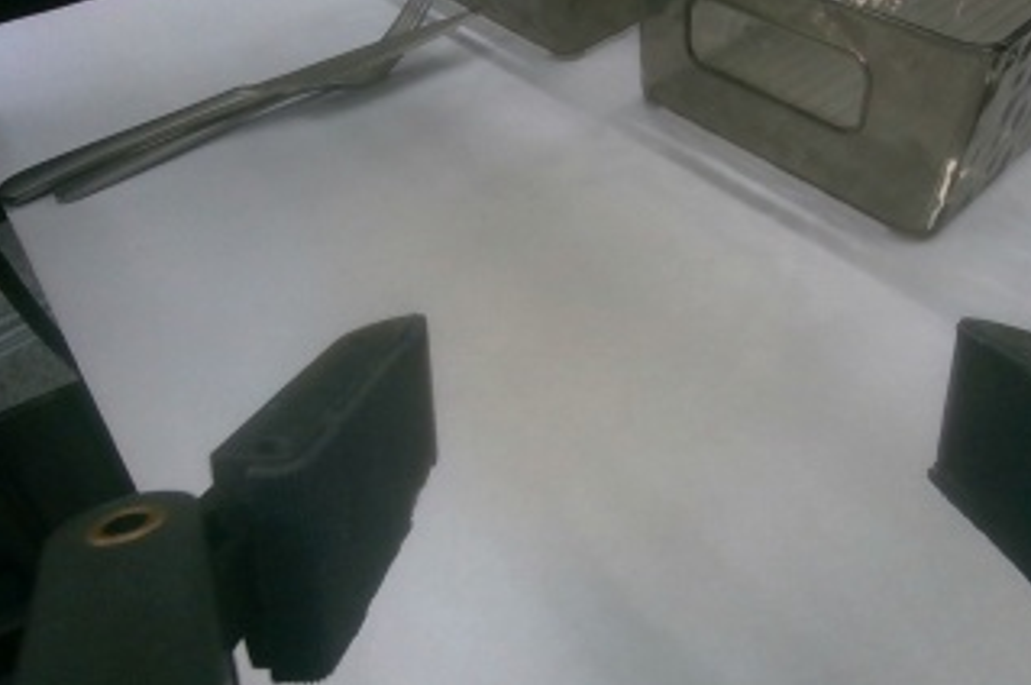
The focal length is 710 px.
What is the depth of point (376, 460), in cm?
8.0
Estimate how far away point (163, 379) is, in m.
0.232
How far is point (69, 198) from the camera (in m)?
0.300
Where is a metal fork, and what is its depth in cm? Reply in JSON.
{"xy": [117, 156], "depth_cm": 31.3}
